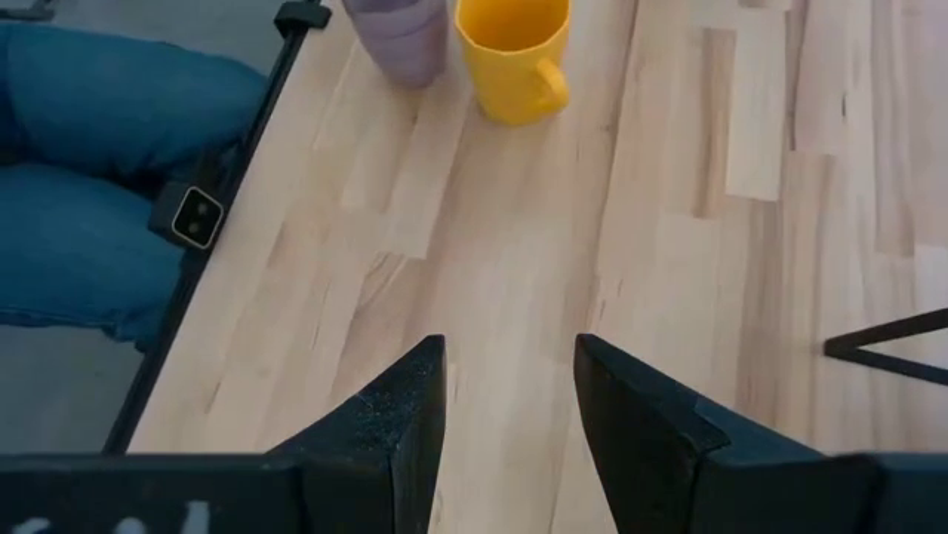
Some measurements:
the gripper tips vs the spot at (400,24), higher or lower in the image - lower
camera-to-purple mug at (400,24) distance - 38.8 cm
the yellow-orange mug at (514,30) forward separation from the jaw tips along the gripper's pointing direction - 37.7 cm
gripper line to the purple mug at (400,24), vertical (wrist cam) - 10.6 cm up
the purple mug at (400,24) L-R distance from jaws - 6.6 cm left
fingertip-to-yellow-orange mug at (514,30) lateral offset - 3.0 cm right
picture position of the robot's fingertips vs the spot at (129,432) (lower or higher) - higher
